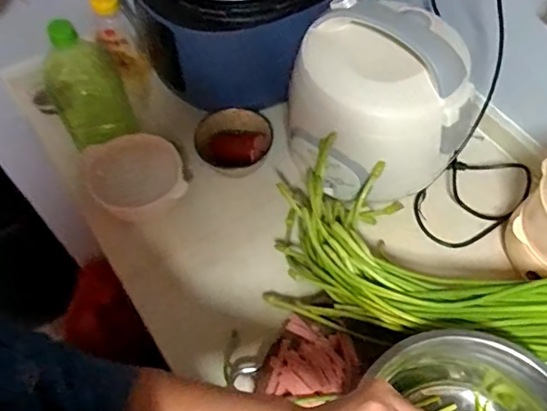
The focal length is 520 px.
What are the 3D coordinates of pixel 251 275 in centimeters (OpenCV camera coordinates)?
(-2.8, 9.4, 69.0)

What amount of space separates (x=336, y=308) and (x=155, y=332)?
246 millimetres

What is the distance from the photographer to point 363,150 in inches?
24.93

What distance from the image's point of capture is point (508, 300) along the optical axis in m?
0.57

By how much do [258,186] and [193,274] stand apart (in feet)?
0.55

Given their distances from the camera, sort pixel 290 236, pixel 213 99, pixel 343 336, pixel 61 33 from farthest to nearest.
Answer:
pixel 213 99 → pixel 290 236 → pixel 61 33 → pixel 343 336

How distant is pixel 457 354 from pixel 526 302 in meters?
0.12

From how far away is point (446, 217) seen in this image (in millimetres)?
743

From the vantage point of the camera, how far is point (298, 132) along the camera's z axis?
68.0cm

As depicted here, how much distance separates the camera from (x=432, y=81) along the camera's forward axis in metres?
0.59

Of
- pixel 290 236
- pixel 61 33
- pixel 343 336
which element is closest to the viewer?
pixel 343 336

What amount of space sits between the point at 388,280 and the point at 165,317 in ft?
0.97

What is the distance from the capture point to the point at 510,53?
0.79m

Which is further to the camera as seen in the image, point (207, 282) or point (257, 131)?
point (257, 131)

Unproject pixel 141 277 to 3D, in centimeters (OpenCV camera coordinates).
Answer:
(-17.7, 9.8, 71.5)

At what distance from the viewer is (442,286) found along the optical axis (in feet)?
1.91

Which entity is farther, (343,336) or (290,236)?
(290,236)

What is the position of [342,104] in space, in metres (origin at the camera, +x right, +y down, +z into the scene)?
(0.083, -0.120, 0.624)

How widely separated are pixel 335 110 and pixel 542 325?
34.5 cm

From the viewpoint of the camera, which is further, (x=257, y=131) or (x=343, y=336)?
(x=257, y=131)

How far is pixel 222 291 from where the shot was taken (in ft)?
2.25

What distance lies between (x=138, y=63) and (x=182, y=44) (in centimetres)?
18.7

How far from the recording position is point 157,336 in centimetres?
68.2
